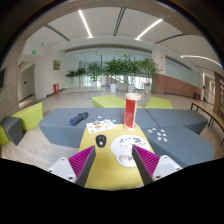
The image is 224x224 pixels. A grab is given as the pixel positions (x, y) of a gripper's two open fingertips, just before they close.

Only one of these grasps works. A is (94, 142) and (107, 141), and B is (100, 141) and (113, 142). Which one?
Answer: A

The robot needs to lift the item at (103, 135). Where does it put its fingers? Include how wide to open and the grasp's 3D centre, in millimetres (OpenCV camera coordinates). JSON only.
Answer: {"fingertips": [[94, 141], [108, 142]], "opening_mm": 84, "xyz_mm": [-66, 179, 492]}

